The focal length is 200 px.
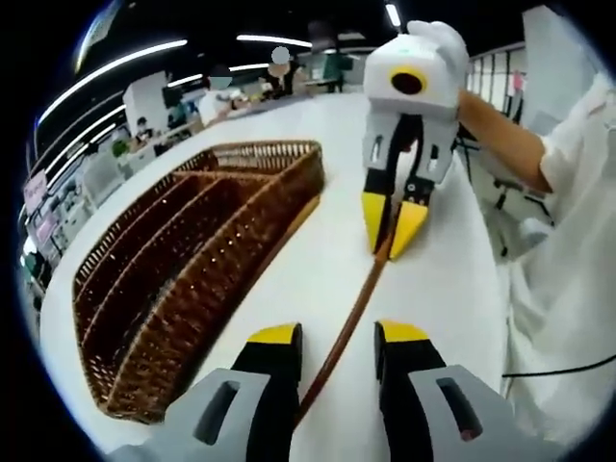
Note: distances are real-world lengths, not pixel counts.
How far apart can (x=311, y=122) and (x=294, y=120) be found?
0.092 metres

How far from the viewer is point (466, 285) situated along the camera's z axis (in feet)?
0.449

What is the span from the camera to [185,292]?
0.332ft

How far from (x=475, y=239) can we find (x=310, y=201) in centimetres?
18.5

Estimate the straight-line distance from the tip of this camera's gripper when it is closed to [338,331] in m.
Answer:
0.016

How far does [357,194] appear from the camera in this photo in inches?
9.36

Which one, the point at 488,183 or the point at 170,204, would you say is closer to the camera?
the point at 170,204

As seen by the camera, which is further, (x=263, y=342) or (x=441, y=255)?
(x=441, y=255)

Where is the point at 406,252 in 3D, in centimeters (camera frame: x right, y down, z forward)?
(6.9, 1.4, 16.8)

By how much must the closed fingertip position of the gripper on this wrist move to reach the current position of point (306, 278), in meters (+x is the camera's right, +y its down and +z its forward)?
(-0.014, -0.017, 0.035)

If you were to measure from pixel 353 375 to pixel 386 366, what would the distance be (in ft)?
0.169

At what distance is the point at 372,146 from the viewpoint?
0.163 metres

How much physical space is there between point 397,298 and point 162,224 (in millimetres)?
287

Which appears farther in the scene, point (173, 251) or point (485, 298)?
point (173, 251)

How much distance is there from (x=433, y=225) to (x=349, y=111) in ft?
2.228

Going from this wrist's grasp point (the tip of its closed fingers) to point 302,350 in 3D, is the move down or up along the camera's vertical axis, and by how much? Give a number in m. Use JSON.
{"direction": "down", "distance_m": 0.023}

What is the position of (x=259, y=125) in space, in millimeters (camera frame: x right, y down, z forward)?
(-246, -404, 631)

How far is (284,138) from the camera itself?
0.449m

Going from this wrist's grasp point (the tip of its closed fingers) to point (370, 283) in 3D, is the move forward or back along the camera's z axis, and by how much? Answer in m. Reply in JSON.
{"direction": "forward", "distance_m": 0.024}

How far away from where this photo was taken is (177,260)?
166mm

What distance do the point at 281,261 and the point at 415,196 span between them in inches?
4.85

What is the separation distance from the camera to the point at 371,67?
0.109 metres

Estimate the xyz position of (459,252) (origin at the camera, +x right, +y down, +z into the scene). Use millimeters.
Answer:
(124, 15, 161)

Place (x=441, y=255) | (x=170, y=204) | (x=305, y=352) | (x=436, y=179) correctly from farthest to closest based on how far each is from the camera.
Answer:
(x=170, y=204) > (x=441, y=255) > (x=436, y=179) > (x=305, y=352)

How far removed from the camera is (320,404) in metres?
0.090

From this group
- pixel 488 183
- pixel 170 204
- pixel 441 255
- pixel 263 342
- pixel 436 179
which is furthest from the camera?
pixel 488 183

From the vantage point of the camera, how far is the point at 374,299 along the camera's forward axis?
140 millimetres
